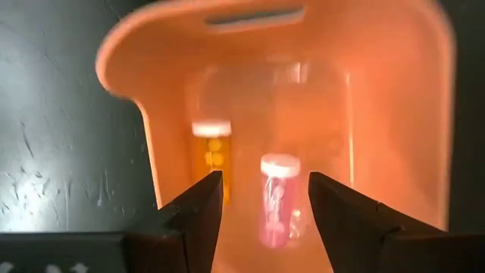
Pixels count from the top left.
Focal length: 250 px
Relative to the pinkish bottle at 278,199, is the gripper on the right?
nope
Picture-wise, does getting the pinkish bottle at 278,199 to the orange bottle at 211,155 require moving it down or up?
up
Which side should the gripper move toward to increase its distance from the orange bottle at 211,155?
right
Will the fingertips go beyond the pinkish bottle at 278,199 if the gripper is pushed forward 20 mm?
nope
